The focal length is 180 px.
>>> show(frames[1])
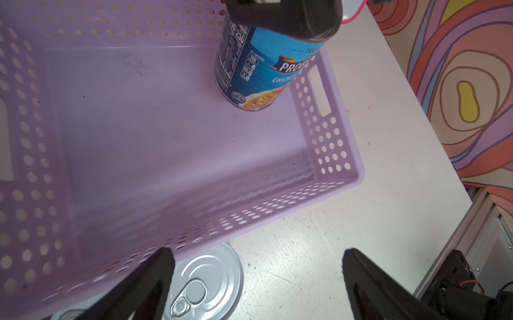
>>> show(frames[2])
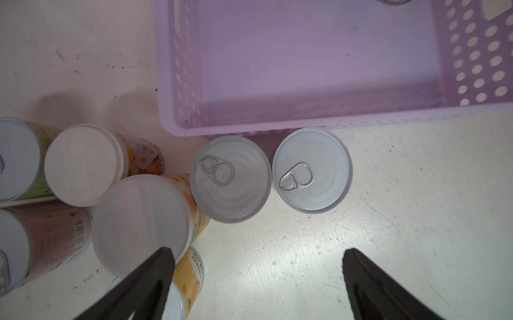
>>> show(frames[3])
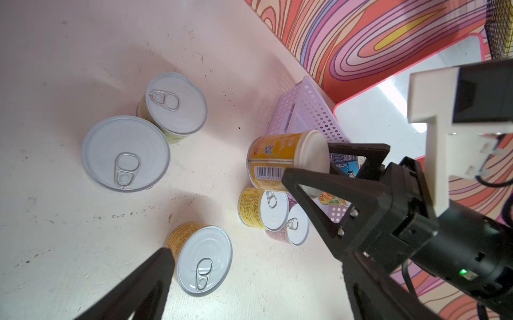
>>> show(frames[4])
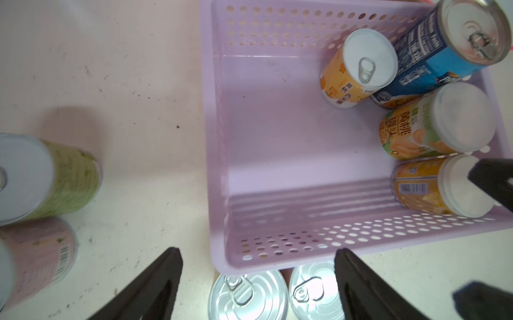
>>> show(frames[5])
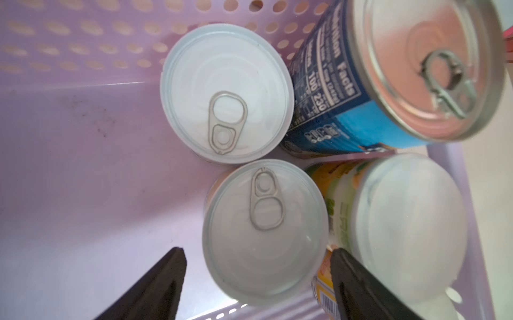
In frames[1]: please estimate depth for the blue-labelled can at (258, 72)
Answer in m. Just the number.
0.161
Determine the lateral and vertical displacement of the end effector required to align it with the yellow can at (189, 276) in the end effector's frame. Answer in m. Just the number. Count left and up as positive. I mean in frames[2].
(0.068, -0.093)
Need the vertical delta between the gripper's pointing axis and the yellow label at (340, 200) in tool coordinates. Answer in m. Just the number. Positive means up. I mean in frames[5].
0.017
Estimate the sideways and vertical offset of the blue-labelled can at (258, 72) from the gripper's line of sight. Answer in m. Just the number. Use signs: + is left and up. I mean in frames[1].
(-0.001, 0.079)
